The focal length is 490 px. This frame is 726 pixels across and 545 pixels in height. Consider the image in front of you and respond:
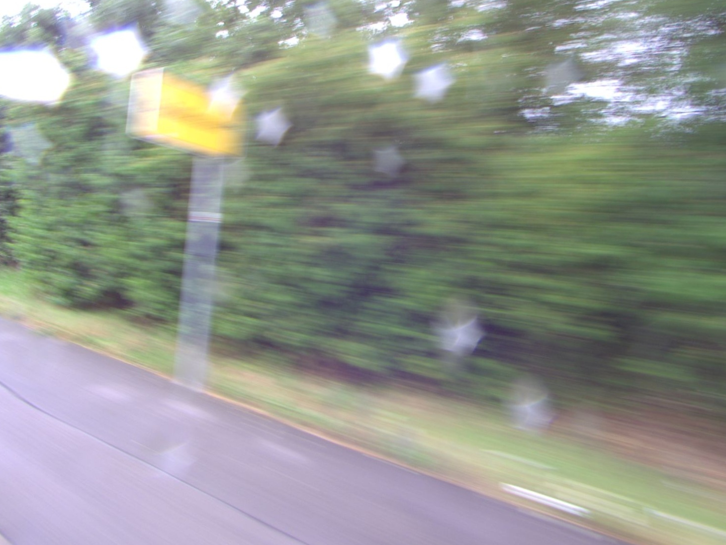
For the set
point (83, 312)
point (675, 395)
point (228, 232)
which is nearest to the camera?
point (675, 395)

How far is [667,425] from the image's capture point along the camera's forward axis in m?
4.36

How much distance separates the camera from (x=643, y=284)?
12.6 ft

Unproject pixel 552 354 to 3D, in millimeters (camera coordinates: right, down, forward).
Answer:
(1899, 785, 4862)

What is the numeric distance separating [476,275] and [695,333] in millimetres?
1830

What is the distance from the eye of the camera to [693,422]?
425cm

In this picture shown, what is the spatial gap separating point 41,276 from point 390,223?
7.07 metres

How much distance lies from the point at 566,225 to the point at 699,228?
0.99 m

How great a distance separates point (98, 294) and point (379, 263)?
526 centimetres

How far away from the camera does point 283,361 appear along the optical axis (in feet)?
18.3

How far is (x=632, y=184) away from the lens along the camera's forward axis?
4.12 m

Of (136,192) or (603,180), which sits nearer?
(603,180)

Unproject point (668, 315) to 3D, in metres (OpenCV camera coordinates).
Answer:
(2.69, 0.37, 4.29)

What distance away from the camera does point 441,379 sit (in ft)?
16.9

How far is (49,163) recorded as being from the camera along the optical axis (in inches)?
311

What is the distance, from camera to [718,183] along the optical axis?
3.82 meters

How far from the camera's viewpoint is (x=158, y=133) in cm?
469

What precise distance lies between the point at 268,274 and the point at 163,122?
1756mm

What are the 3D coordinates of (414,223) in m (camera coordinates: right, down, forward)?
(0.51, -0.46, 4.83)

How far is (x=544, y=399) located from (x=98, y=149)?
7.06m

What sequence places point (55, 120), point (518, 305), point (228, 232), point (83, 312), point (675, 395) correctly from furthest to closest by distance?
point (83, 312)
point (55, 120)
point (228, 232)
point (518, 305)
point (675, 395)

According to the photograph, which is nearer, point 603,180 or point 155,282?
point 603,180

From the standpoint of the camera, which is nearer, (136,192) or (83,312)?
(136,192)
